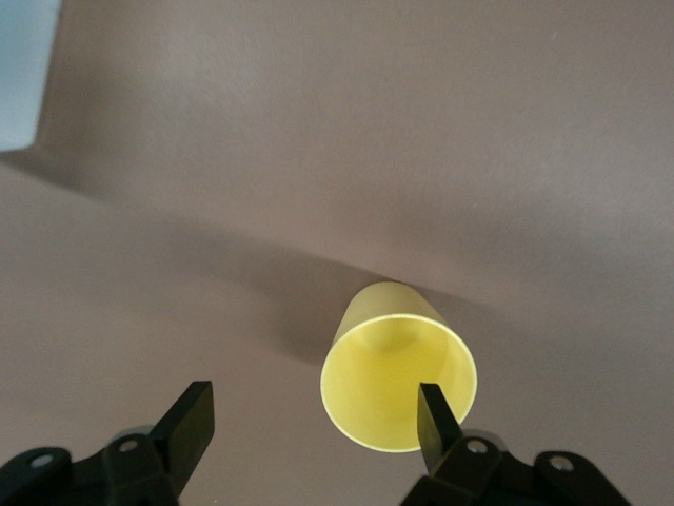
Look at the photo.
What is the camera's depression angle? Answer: 76°
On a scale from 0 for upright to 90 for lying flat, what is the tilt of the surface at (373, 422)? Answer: 12°
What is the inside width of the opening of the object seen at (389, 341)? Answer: 2.7 inches
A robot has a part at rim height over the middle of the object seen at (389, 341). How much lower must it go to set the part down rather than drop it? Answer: 3.3 inches
